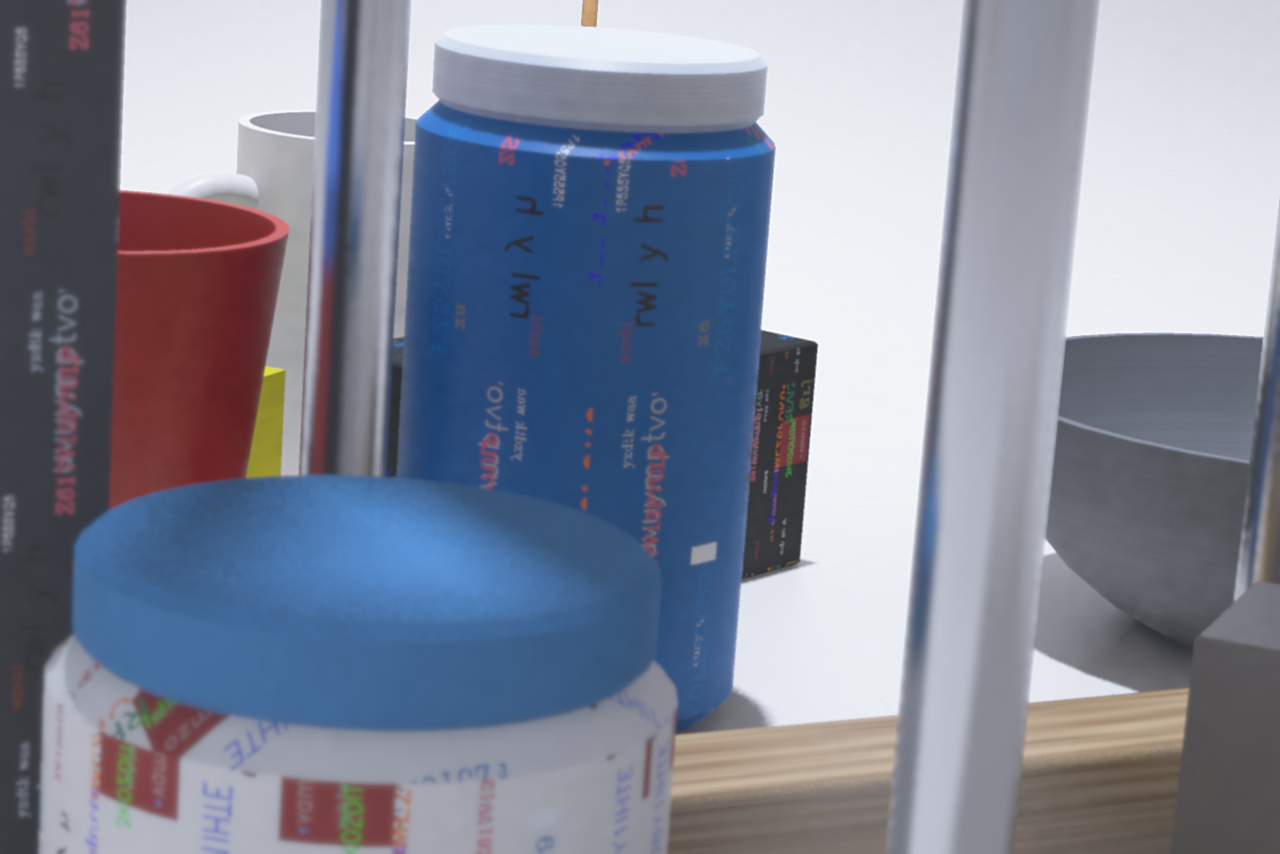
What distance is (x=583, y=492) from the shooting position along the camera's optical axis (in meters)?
0.682

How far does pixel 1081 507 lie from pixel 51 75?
389mm

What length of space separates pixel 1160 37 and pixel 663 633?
193.2 cm

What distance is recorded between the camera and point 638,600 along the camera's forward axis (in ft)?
1.417

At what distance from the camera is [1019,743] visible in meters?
0.417

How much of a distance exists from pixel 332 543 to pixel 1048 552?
1.579ft

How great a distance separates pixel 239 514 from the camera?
0.456 m

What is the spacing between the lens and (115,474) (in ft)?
2.247

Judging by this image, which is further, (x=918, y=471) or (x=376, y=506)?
(x=918, y=471)

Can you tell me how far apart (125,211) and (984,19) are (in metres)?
0.391

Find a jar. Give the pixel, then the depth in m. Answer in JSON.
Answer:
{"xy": [357, 676], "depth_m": 0.407}

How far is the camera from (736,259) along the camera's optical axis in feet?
2.254

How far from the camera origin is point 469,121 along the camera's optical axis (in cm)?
68.0

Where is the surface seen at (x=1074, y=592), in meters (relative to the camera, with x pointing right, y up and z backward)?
(0.118, -0.045, -0.857)

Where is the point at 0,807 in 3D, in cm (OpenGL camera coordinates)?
(-9.6, -5.7, -47.4)

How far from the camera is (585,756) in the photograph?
16.56 inches

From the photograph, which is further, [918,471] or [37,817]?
[918,471]

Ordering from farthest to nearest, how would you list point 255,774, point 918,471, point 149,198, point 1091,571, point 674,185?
point 918,471 > point 1091,571 > point 149,198 > point 674,185 > point 255,774
